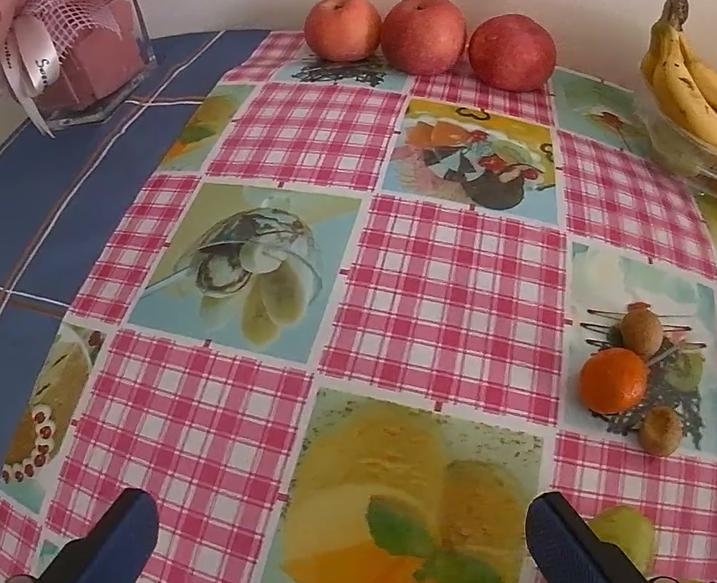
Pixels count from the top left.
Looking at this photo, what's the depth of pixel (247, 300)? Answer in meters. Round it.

about 0.24 m

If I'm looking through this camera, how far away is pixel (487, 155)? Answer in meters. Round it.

about 0.29 m

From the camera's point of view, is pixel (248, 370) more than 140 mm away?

yep

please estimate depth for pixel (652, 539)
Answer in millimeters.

about 134 mm

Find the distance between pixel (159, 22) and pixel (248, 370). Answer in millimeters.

about 495 mm

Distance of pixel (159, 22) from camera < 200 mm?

nope

